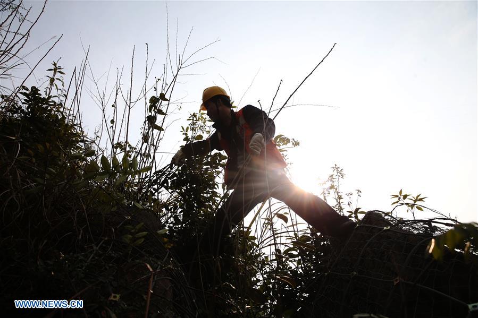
estimated 3D distance, the work jacket at <240, 144> to the yellow hard hat at <211, 94>: 2 feet.
estimated 3D distance, point <72, 238> to the silhouetted worker at <254, 170>: 5 feet.
estimated 3D distance, point <44, 234> to the dark trousers at <265, 190>: 5 feet.
